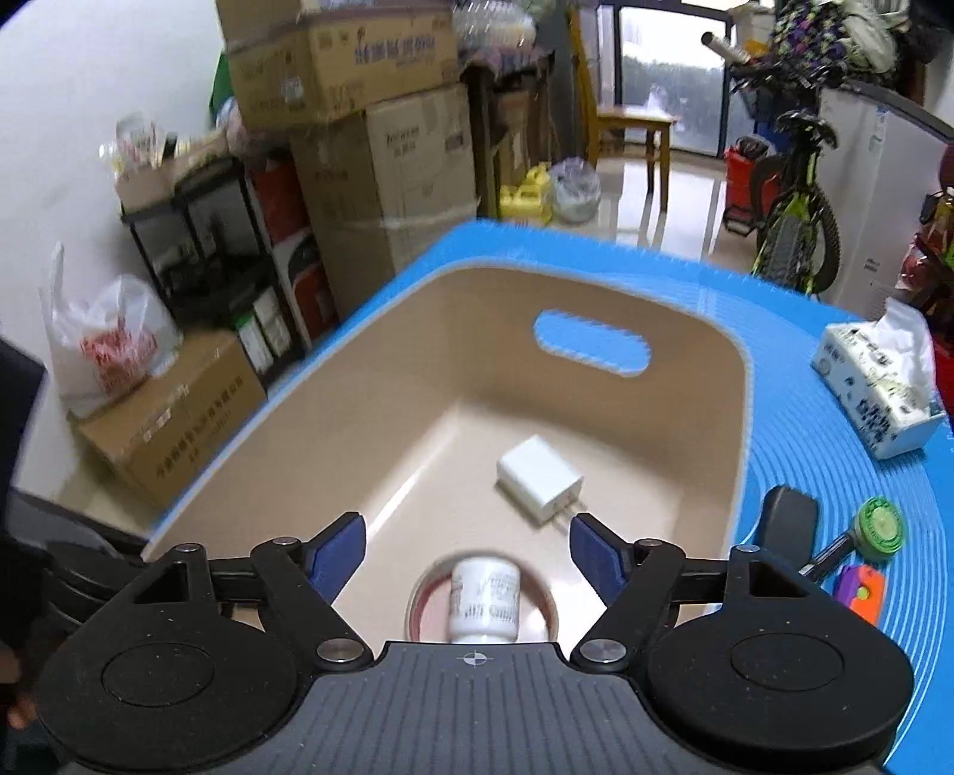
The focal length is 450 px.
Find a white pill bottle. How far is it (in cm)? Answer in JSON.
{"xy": [485, 600], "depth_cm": 21.0}
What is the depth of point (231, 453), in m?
0.18
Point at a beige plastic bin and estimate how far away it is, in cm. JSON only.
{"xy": [334, 418], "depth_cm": 24.1}
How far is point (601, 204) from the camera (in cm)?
180.2
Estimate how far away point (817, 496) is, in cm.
26.3
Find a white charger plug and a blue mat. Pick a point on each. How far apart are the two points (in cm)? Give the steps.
White charger plug: at (540, 480), depth ≈ 27.3 cm
Blue mat: at (835, 430), depth ≈ 30.0 cm
Difference in the image plane ≈ 27.9 cm
Depth difference = 30.0 - 27.3 = 2.7 cm
Distance = √(difference in the image plane² + depth difference²) = √(27.9² + 2.7²) = 28.0 cm
